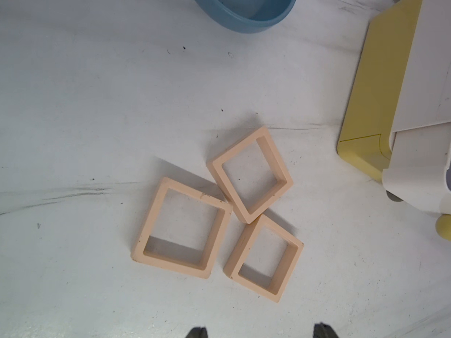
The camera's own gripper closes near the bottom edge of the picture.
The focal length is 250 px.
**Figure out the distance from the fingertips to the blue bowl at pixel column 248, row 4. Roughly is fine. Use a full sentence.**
From the end effector fingertips to the blue bowl at pixel column 248, row 4 it is 11 inches.

